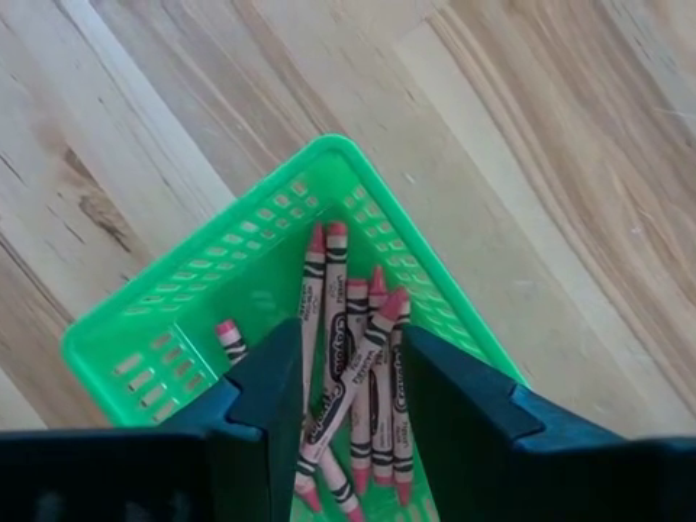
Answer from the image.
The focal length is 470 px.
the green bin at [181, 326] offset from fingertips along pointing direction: 3.2 inches
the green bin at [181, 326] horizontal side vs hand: Left
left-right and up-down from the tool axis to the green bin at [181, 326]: Left: 2.7 inches, down: 1.6 inches
